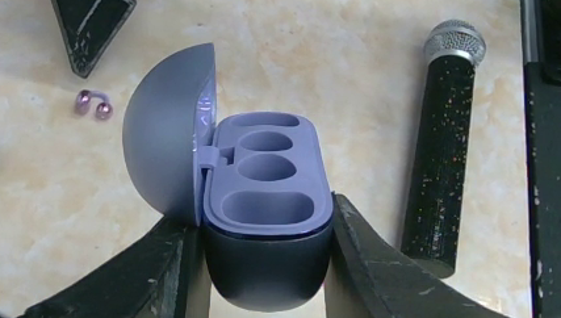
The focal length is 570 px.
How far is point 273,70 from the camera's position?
0.50 m

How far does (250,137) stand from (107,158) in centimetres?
32.0

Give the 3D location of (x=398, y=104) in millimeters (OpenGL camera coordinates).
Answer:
(103, 48, -498)

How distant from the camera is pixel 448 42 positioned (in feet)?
1.59

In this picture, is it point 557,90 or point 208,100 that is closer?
point 208,100

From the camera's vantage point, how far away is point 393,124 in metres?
0.49

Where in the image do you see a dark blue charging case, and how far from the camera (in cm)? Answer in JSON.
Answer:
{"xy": [267, 214], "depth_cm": 11.8}

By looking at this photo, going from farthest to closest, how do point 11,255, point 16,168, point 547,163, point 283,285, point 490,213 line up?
point 547,163
point 490,213
point 16,168
point 11,255
point 283,285

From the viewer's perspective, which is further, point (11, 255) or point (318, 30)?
point (318, 30)

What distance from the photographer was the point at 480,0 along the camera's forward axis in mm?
578

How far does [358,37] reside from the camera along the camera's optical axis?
0.53 metres

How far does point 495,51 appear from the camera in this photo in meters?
0.54

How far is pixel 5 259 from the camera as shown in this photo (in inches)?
15.21

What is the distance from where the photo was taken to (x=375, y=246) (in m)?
0.11

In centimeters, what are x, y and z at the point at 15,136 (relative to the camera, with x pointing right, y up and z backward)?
(-20.5, 1.8, -43.3)

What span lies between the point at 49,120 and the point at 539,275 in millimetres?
396

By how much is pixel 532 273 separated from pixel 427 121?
0.14 m

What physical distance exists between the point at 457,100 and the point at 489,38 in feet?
0.43
